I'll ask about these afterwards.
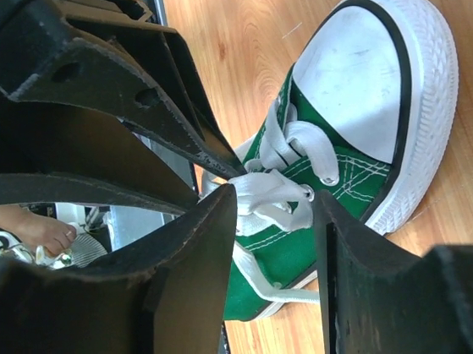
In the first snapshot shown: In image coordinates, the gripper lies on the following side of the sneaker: left.
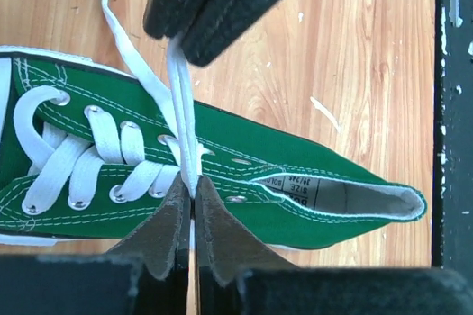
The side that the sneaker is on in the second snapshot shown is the left.
